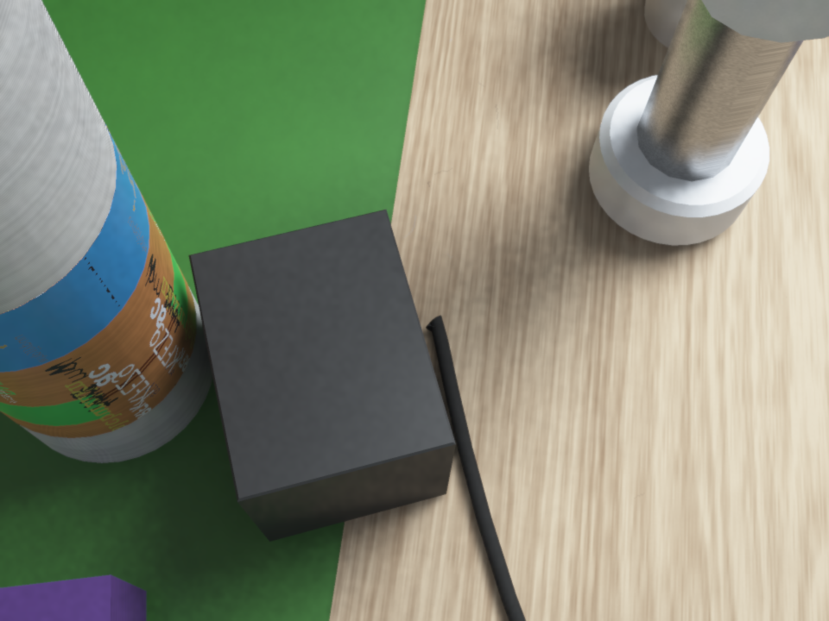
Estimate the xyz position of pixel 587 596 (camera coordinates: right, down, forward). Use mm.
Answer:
(70, 115, 380)

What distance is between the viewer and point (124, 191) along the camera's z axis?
285mm

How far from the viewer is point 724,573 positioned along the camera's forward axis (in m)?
0.38

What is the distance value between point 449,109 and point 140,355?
21.5 cm

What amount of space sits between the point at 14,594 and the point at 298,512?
0.336 ft

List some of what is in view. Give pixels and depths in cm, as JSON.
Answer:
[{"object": "box", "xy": [322, 375], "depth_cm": 32.9}]

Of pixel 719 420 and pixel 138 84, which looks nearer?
pixel 719 420

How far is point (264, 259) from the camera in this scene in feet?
1.14

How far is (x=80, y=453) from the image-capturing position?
387mm

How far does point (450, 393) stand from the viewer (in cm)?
40.6

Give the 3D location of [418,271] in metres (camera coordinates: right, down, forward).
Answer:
(0.002, -0.018, 0.436)

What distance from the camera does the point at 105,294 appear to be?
0.29 metres

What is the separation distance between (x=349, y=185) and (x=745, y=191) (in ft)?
0.60

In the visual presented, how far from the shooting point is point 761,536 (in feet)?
1.28

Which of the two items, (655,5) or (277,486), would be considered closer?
(277,486)

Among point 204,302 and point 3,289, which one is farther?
point 204,302

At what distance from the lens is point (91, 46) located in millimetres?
485

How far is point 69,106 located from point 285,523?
0.19m
